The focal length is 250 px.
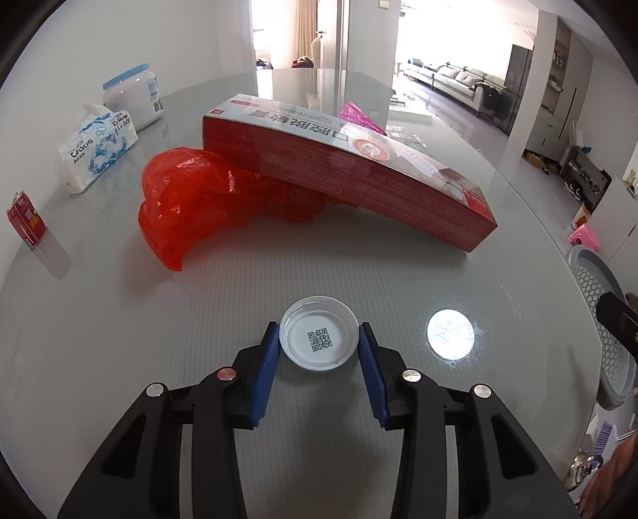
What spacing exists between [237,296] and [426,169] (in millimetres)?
144

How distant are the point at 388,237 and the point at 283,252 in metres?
0.076

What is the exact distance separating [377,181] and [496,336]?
4.98 inches

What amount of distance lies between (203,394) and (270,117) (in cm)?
14.3

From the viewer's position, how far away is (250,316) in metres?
0.135

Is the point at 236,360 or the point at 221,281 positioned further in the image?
the point at 221,281

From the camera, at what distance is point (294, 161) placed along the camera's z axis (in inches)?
5.21

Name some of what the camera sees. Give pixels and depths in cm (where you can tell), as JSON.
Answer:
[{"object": "white plastic cap", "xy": [319, 338], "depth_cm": 12.0}, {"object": "small red carton", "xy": [26, 220]}, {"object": "crumpled red plastic bag", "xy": [191, 200], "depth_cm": 11.8}, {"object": "white jar", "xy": [130, 96]}, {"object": "tissue pack", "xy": [95, 148]}, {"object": "long red box", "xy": [359, 171], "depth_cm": 13.1}]

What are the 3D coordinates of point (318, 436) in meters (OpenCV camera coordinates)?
(-0.001, 0.081, 0.097)

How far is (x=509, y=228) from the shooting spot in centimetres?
18.8

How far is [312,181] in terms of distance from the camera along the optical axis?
5.58 inches

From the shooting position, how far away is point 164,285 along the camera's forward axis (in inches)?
5.71

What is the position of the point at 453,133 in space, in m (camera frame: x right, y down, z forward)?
(0.230, -0.230, 0.330)

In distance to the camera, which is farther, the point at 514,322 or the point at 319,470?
the point at 514,322

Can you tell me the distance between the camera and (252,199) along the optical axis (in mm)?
149

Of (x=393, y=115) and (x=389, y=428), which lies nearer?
(x=389, y=428)

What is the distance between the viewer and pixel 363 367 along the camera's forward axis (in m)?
0.104

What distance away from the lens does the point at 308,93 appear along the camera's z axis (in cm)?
43.6
